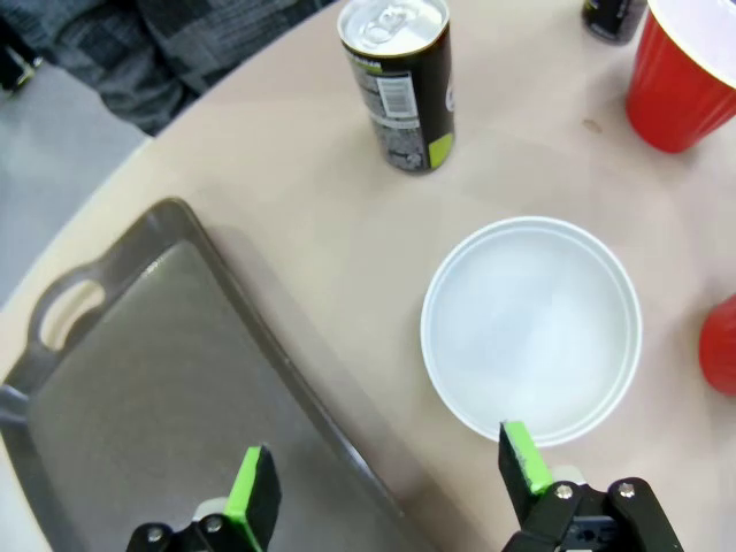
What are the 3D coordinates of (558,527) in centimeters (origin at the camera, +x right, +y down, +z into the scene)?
(4.3, 5.2, 7.2)

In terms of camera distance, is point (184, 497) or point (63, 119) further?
point (63, 119)

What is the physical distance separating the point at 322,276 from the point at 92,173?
143.0cm

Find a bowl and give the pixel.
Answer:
[529, 328]

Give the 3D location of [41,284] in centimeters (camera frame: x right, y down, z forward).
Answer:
(-25.6, 0.0, 26.9)

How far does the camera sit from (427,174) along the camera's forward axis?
0.263 m

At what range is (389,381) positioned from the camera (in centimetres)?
23.7

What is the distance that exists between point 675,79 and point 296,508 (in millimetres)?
343

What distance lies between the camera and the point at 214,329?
241 millimetres

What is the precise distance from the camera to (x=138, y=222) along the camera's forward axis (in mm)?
256

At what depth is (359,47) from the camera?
16.7 centimetres

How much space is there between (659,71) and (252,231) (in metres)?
0.284

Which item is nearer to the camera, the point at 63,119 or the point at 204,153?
the point at 204,153

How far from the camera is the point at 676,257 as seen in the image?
0.745 feet

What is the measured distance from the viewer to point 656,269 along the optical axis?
0.227m

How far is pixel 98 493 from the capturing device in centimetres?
23.4

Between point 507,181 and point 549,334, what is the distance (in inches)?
4.01

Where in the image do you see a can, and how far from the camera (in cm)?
[397,81], 17.9 cm
